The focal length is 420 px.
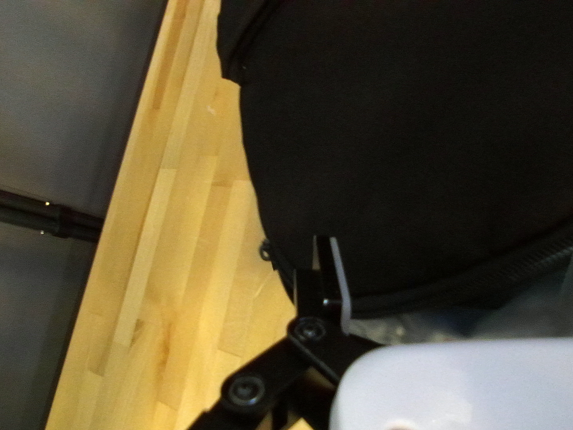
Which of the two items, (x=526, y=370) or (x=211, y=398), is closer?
(x=526, y=370)

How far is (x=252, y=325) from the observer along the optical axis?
1.185 ft

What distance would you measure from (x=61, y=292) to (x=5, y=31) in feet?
1.185

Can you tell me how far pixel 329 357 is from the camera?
0.097m

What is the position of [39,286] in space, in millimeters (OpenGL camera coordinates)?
(-352, -103, -597)

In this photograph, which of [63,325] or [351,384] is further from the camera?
[63,325]

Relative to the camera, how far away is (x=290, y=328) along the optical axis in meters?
0.106

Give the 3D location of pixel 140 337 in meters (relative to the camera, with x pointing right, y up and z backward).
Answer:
(-0.149, -0.125, -0.426)

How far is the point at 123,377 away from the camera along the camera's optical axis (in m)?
0.424

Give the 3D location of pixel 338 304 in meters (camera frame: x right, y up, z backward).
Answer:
(0.014, -0.024, -0.110)

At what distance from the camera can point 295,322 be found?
109mm

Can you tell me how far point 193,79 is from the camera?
1.597 ft

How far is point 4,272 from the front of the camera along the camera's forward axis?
56.2 cm

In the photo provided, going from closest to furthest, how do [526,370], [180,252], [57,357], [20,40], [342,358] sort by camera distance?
[526,370] → [342,358] → [180,252] → [20,40] → [57,357]

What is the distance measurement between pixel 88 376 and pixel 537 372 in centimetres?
48.0

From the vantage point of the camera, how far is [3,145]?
55.6 centimetres

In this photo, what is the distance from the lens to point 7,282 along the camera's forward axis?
565 millimetres

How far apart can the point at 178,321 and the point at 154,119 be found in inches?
9.67

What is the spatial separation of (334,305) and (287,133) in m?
0.159

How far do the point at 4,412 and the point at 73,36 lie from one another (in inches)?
21.10

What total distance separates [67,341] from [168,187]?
0.342m

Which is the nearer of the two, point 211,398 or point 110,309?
point 211,398

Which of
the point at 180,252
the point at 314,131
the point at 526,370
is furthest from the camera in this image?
the point at 180,252
